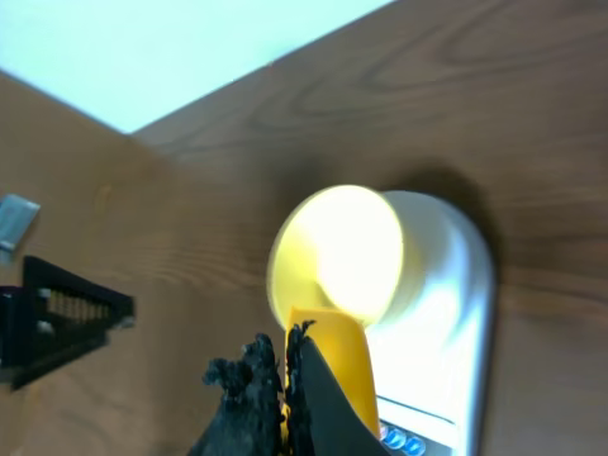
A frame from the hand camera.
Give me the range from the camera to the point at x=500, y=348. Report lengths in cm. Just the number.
28.4
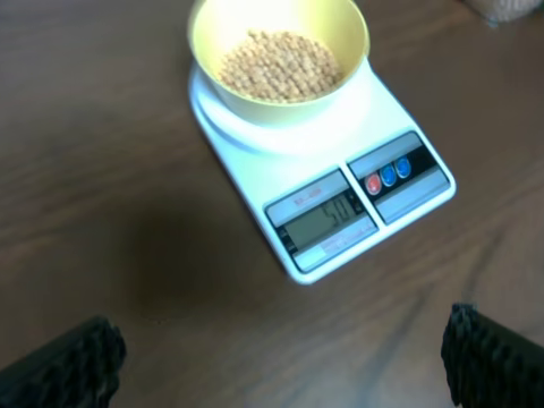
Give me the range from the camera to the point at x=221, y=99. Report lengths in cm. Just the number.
27.9
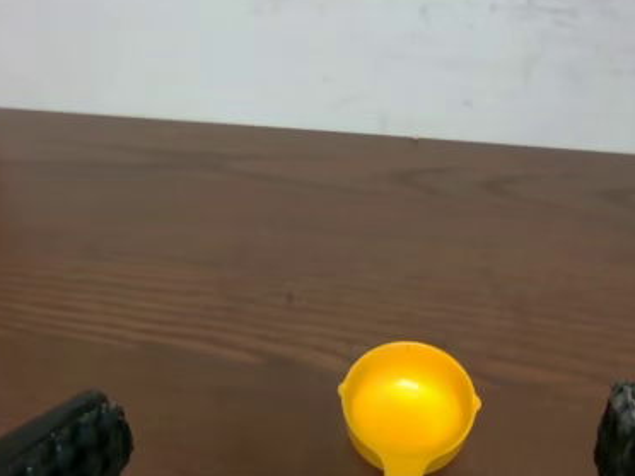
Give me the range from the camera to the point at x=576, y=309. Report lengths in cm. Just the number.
35.7
